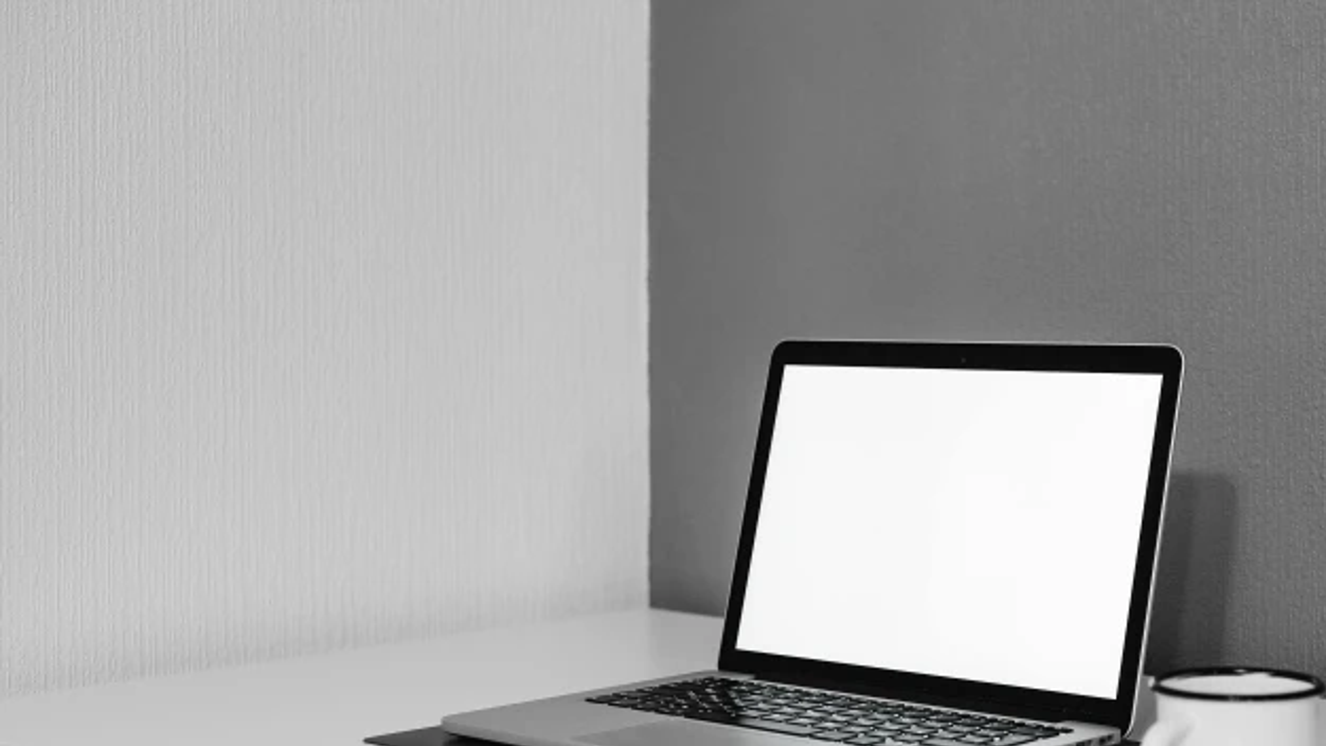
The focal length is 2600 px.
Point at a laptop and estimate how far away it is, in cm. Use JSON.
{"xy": [914, 577], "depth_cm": 154.8}
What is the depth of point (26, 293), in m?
1.562
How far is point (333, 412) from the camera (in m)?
1.747
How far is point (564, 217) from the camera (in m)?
1.906
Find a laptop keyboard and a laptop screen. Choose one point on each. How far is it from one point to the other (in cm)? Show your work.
Laptop keyboard: at (833, 719), depth ≈ 144.8 cm
Laptop screen: at (952, 522), depth ≈ 153.7 cm
Gap across the image ≈ 13.1 cm
Depth gap = 153.7 - 144.8 = 8.9 cm
Distance = √(gap across the image² + depth gap²) = √(13.1² + 8.9²) = 15.8 cm
